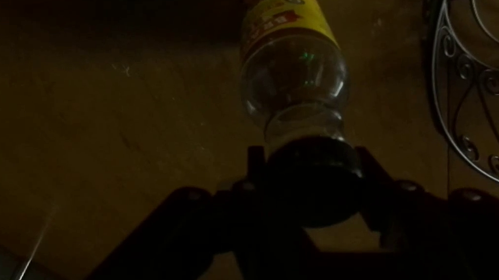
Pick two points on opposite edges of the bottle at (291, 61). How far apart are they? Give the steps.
Physical size ≈ 5.4 cm
Edges: (241, 71), (341, 52)
Size in the image = √((341 - 241)² + (71 - 52)²) = 102 px
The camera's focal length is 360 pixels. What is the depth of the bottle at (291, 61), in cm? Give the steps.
Distance = focal length × physical size / size in the image = 360 × 5.4 / 102 = 19.1 cm
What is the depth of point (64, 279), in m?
0.57
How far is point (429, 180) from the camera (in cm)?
40.8
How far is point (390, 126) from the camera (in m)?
0.36
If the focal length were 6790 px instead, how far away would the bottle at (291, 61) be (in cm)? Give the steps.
Distance = focal length × physical size / size in the image = 6790 × 5.4 / 102 = 359.5 cm
